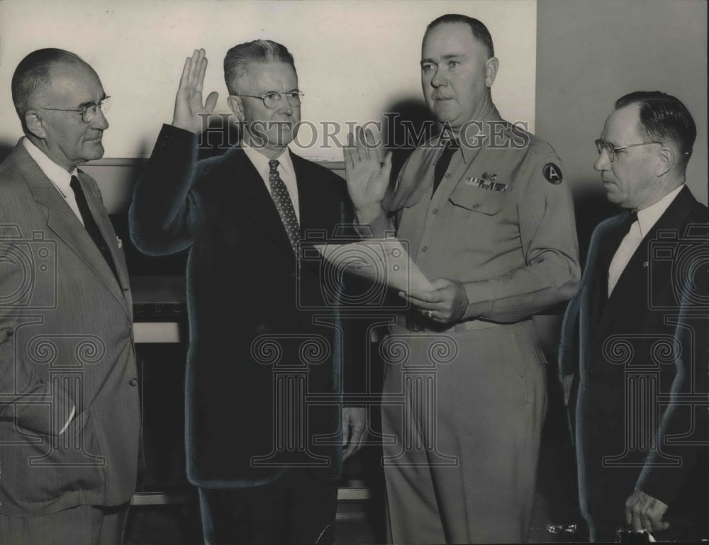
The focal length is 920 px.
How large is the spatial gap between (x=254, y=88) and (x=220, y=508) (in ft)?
4.50

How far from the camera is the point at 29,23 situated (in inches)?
127

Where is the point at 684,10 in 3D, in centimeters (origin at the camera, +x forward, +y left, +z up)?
(342, -123, 97)

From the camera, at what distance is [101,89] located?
117 inches

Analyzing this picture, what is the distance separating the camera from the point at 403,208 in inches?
118

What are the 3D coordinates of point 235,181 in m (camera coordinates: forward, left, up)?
(3.01, 0.39, 0.30)

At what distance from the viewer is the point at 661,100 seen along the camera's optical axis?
3.12 meters

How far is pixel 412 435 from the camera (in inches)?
117

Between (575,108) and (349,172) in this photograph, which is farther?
(575,108)

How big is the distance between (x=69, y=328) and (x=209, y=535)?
0.81 metres

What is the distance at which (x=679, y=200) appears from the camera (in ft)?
9.78

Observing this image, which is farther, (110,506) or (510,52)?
(510,52)

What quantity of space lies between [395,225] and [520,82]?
32.2 inches

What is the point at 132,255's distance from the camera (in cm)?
346

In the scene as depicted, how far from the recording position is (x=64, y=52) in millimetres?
2963

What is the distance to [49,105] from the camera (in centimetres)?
284

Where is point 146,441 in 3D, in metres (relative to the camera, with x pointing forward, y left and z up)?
(3.68, 0.83, -0.68)

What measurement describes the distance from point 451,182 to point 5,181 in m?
1.36

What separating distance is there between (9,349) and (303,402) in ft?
3.08

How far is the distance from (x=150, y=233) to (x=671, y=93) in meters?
1.98
